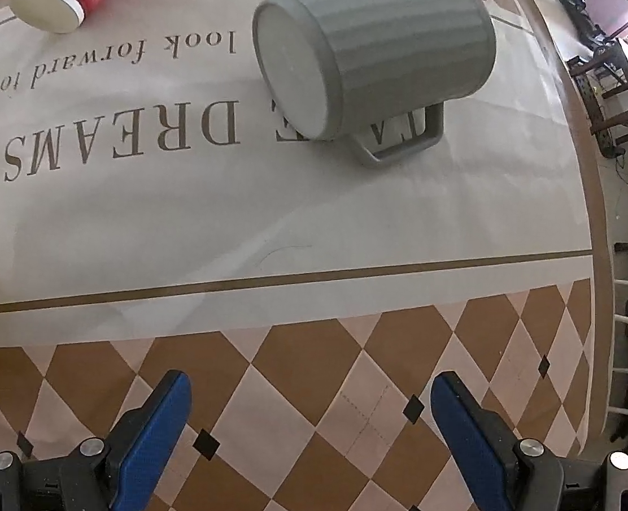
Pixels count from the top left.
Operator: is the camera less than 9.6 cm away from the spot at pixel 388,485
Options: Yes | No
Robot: No
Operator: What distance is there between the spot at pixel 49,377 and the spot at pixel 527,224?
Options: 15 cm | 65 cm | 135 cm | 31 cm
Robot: 31 cm
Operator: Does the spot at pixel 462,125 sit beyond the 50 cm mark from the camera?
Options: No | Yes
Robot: No
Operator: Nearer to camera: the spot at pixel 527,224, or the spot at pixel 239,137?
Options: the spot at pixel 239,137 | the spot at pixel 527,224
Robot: the spot at pixel 239,137
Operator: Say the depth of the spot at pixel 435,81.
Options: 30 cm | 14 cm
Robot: 14 cm
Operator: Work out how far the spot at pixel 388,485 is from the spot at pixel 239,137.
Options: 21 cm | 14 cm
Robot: 21 cm
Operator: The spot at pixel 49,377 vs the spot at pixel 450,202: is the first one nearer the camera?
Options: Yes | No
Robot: Yes
